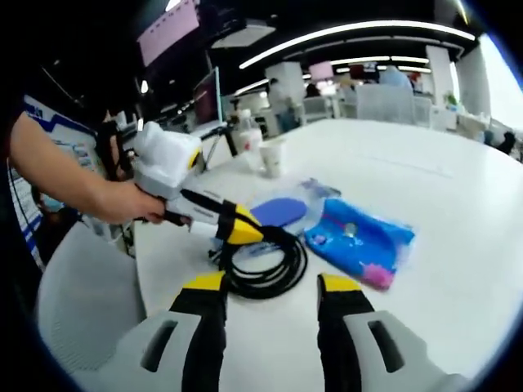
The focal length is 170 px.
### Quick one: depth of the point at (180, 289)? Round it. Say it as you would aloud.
Twenty centimetres

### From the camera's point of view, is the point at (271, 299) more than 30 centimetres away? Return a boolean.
False

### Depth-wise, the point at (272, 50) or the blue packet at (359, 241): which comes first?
The blue packet at (359, 241)

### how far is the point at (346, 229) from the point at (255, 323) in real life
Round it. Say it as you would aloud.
Sixteen centimetres

